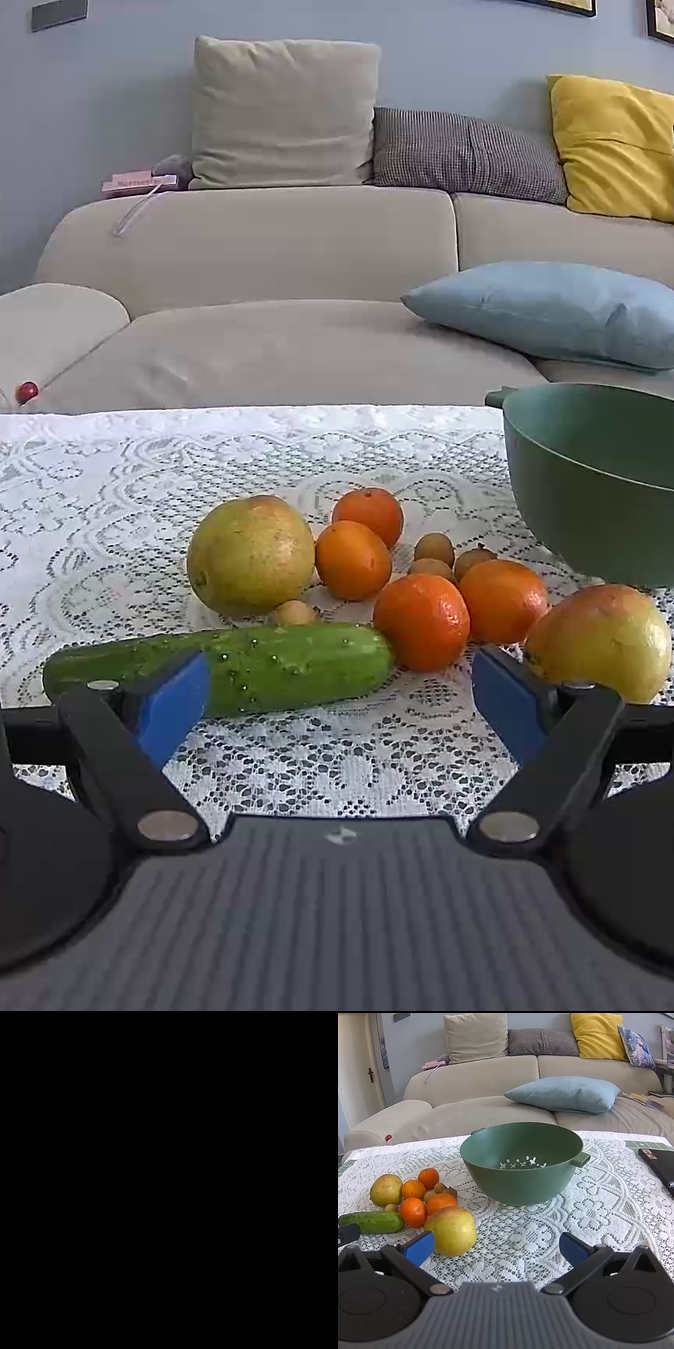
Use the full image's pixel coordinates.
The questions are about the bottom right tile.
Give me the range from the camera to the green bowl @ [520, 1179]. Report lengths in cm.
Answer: Its depth is about 22.9 cm.
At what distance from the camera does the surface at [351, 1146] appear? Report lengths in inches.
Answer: I'd say 29.0 in.
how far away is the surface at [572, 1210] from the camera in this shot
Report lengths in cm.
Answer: About 27.7 cm.
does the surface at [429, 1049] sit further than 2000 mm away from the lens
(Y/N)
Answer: N
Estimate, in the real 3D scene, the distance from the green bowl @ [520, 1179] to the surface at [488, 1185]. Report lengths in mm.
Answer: roughly 49 mm
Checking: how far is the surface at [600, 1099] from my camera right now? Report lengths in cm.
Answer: 58.5 cm or so.
